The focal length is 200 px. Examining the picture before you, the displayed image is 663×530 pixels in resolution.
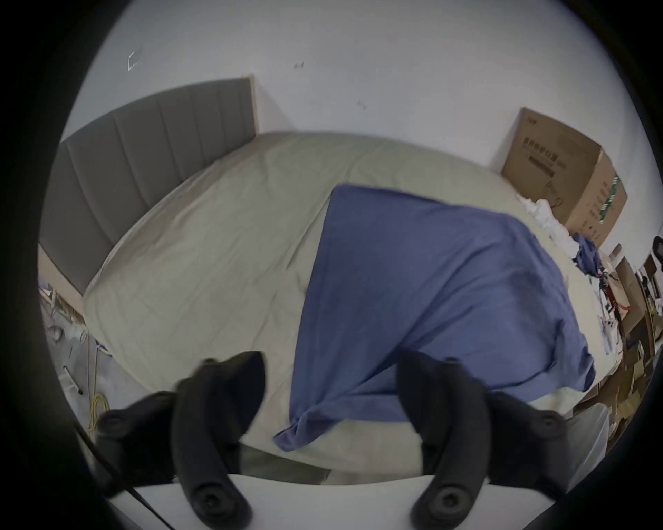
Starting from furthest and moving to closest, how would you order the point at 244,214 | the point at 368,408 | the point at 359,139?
the point at 359,139, the point at 244,214, the point at 368,408

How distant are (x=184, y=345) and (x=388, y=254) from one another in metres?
0.32

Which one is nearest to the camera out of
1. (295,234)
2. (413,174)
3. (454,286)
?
(454,286)

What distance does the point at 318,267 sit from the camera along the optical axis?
0.28 meters

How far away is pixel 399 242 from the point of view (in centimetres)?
32.5

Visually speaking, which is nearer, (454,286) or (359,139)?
(454,286)

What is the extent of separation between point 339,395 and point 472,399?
151 millimetres

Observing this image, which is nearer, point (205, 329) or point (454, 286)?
point (205, 329)

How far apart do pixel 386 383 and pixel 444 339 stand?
0.10 meters

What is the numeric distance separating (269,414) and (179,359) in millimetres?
134

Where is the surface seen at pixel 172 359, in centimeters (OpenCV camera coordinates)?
(-20.2, 11.9, 17.4)

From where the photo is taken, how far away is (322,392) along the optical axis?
170mm

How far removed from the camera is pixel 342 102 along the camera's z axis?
780mm

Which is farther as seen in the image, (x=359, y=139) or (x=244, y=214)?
(x=359, y=139)

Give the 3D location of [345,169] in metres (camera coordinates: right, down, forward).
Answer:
(0.040, -0.274, 0.517)

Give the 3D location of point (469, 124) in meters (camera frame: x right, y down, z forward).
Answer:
(0.742, -0.766, 0.696)

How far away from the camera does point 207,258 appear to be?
287 mm

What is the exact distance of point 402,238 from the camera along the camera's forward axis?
332 millimetres

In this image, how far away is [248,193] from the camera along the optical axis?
0.42 meters

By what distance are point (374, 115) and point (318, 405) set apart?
1145 mm

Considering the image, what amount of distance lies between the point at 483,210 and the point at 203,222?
67.0 cm

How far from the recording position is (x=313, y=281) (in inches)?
10.45

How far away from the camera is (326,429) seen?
14.7 centimetres
